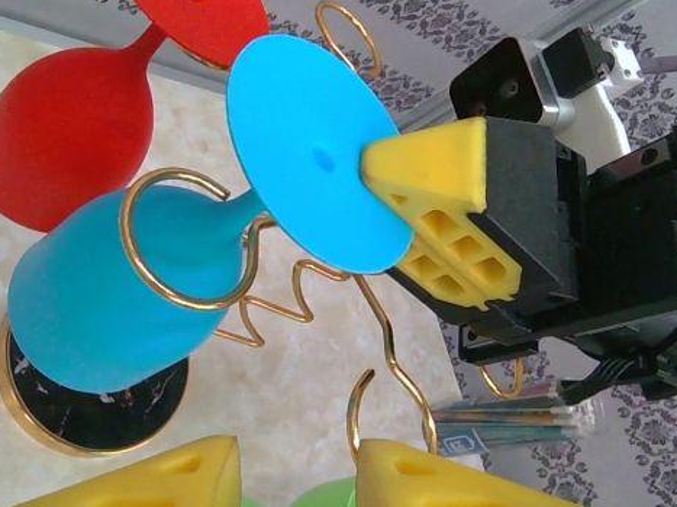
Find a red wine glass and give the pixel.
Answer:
(58,136)

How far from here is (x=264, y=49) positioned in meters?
0.161

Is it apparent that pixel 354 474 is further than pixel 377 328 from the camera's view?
No

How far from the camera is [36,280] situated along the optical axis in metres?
0.228

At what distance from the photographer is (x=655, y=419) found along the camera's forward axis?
72.3cm

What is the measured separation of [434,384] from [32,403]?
21.00 inches

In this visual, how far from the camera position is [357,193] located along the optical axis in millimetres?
175

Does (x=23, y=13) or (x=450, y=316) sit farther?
(x=23, y=13)

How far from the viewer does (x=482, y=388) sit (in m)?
0.879

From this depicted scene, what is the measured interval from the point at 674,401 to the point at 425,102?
0.545 meters

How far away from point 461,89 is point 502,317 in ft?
0.378

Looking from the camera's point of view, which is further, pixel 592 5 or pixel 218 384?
pixel 592 5

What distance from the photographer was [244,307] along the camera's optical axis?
0.583 m

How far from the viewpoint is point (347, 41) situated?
73.2 cm

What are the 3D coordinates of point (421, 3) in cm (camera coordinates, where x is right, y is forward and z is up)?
(10.0, 70.0, 30.3)

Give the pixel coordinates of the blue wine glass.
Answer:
[118, 296]

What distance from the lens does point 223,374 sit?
539mm

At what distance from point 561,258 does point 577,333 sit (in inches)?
1.14

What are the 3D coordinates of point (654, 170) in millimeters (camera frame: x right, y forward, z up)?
(104, 196, 28)
